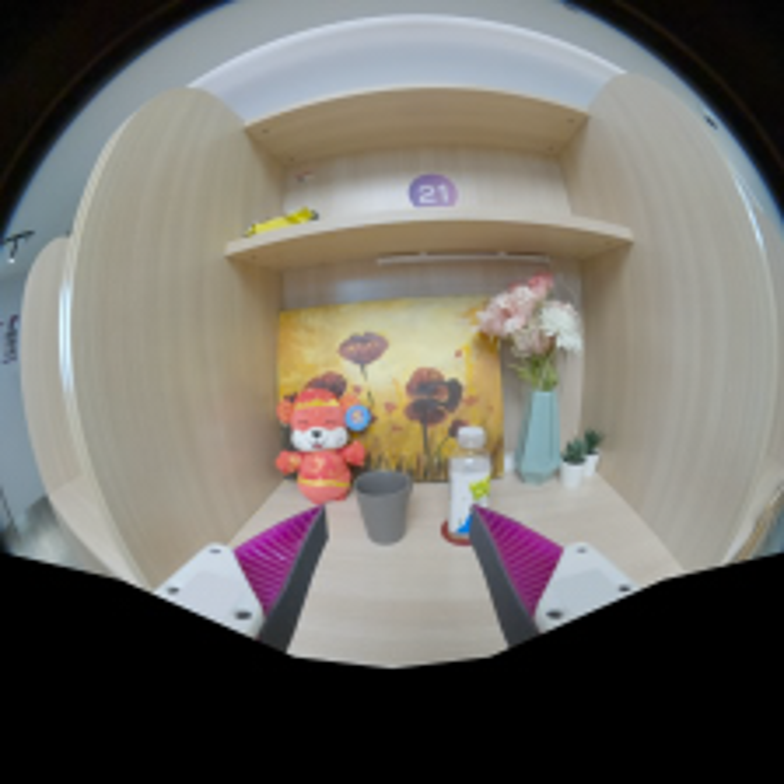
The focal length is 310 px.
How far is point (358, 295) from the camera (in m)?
0.693
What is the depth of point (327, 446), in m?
0.565
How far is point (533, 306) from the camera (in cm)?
48.5
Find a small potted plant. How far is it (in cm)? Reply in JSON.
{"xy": [572, 463], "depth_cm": 55.3}
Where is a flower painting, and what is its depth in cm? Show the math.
Position in the image: (421, 372)
Opposite edges: (281, 390), (498, 390)
Apparent size = 498 - 281 = 217 px
Actual size ≈ 48.5 cm
Distance from the camera = focal length · actual size / apparent size = 310 · 48.5 / 217 = 69.3 cm
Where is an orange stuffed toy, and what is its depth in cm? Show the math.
Position in the image: (316, 418)
Opposite edges: (295, 446), (362, 446)
Apparent size = 362 - 295 = 67 px
Actual size ≈ 13.1 cm
Distance from the camera = focal length · actual size / apparent size = 310 · 13.1 / 67 = 60.6 cm
